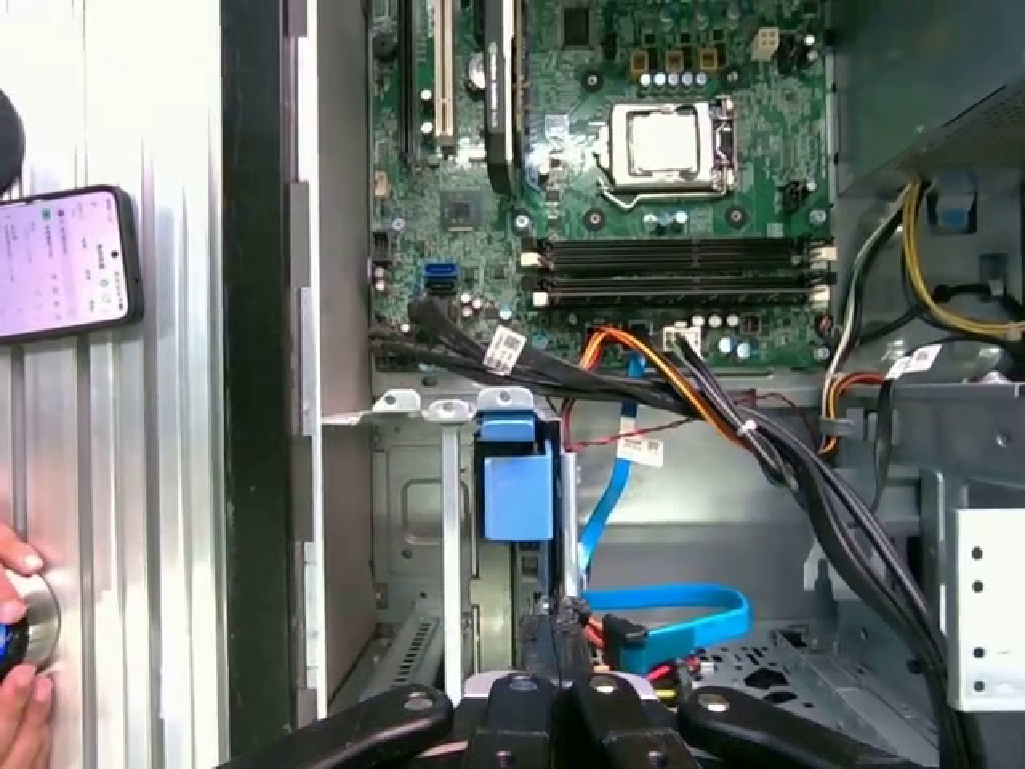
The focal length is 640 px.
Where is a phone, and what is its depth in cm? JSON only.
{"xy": [69, 244], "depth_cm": 35.0}
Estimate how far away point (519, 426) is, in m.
0.194
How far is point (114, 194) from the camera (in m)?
0.348
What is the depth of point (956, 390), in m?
0.230
